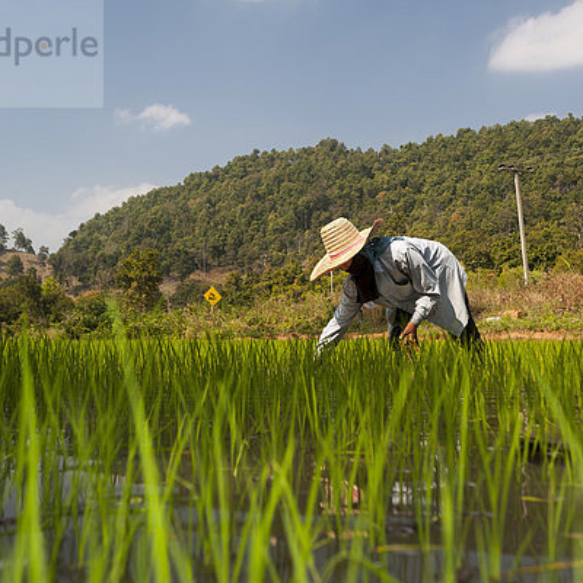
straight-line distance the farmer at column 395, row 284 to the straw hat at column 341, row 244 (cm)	39
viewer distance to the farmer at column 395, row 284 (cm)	293
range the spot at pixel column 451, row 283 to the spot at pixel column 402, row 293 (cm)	23
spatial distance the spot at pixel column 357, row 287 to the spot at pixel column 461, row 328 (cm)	51
